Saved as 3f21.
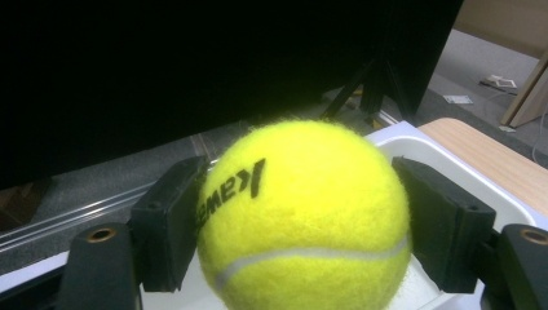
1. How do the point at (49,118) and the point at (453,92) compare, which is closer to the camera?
The point at (49,118)
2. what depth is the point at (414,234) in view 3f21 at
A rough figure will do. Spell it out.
Eight centimetres
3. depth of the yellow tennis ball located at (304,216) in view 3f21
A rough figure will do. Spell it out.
Five centimetres
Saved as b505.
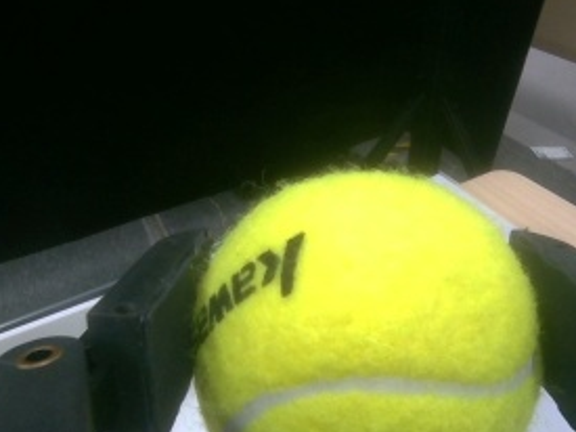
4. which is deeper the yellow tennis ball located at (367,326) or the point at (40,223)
The point at (40,223)
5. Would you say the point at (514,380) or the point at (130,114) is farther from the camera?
The point at (130,114)
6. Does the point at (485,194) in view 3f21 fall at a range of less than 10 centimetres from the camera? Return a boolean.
False
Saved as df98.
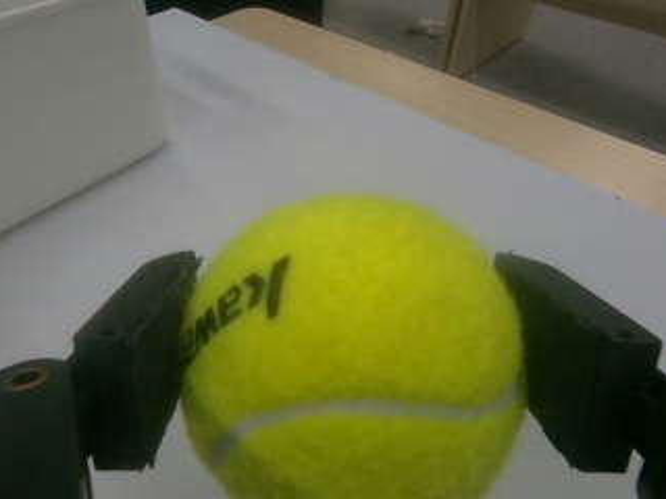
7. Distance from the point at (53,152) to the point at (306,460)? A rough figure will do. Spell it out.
Twenty-two centimetres
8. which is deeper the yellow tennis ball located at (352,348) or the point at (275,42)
The point at (275,42)
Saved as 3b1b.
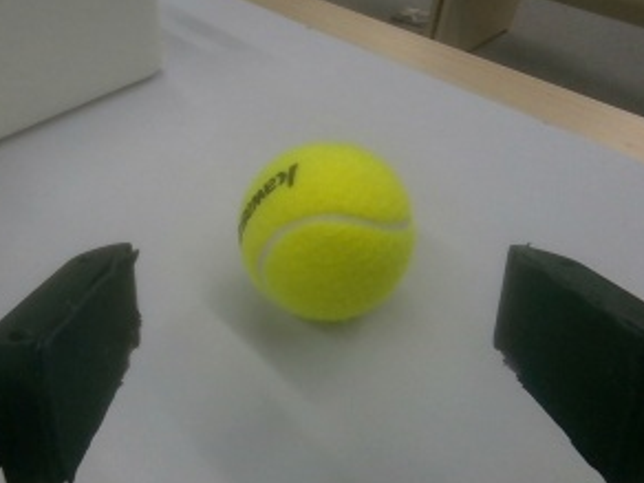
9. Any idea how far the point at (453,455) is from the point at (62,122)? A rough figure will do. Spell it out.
Twenty-eight centimetres
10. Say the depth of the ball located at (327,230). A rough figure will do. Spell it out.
Fifteen centimetres
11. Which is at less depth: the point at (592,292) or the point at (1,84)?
The point at (592,292)
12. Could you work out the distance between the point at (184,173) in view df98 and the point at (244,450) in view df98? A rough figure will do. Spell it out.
Twenty-two centimetres
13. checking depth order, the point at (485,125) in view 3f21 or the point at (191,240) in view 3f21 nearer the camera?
The point at (191,240) in view 3f21
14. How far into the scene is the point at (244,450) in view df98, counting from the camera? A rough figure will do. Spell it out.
Six centimetres
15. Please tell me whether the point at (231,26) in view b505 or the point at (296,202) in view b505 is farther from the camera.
The point at (231,26) in view b505
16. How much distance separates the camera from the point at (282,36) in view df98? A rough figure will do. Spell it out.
Forty-four centimetres
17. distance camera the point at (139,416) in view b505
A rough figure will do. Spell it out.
Seven centimetres
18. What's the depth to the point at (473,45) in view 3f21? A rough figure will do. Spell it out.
Two hundred fourteen centimetres
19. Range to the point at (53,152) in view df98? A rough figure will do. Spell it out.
Twenty-one centimetres
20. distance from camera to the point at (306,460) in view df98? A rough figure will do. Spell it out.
Five centimetres
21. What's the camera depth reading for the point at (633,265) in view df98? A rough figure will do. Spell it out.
Twenty-two centimetres
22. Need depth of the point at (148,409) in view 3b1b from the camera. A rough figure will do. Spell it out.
Seventeen centimetres
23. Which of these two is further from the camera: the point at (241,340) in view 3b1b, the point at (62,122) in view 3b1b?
The point at (62,122) in view 3b1b
